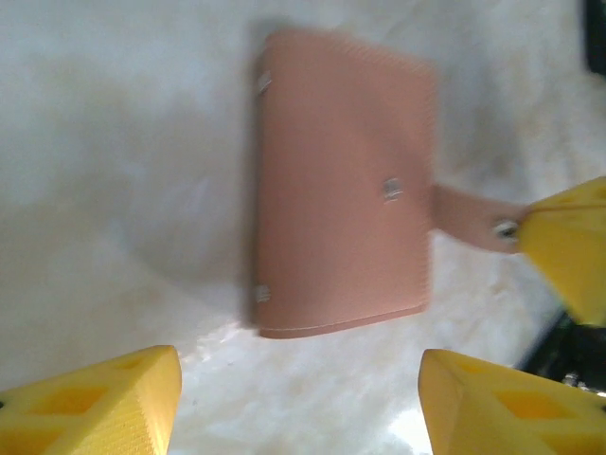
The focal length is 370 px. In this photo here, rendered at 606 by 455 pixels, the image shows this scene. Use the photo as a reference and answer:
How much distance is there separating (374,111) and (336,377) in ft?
0.371

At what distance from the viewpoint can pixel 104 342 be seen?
0.347ft

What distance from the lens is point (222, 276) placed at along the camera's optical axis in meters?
0.129

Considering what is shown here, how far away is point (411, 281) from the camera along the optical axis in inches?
6.19

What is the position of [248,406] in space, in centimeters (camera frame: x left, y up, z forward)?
(1.8, -6.4, 13.6)

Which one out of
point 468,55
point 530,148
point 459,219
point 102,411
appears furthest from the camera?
point 530,148

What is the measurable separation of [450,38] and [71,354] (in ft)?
0.798

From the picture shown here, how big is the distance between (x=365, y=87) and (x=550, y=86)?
0.278 m

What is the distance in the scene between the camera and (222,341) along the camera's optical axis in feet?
0.423

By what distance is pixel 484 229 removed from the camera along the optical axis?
0.488 feet

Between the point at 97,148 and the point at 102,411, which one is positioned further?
the point at 97,148

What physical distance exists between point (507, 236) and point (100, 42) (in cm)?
15.2

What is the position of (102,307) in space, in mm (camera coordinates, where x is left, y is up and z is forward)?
(55, -22, 105)

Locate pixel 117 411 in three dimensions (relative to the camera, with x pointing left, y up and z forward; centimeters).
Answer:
(3.1, -3.1, 6.4)

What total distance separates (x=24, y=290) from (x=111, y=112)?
0.053 metres

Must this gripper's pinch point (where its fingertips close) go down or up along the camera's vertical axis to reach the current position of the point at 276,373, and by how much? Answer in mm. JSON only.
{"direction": "down", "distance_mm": 21}

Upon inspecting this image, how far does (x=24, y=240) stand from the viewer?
0.308ft

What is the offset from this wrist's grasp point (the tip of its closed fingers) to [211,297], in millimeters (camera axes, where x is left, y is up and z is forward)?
(30, 12, 33)

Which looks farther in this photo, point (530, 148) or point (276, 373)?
point (530, 148)

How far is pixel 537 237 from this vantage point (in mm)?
131

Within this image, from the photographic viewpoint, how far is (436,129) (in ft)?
0.694

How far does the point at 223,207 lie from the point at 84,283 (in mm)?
48

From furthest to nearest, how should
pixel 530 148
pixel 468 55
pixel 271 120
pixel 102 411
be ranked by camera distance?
pixel 530 148 → pixel 468 55 → pixel 271 120 → pixel 102 411

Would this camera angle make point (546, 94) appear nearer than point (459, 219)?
No

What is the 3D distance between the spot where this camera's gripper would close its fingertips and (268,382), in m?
0.054

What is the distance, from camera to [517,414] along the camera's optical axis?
0.234 feet

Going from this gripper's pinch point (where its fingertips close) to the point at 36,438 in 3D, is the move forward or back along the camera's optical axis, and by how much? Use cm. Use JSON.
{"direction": "back", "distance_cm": 3.5}
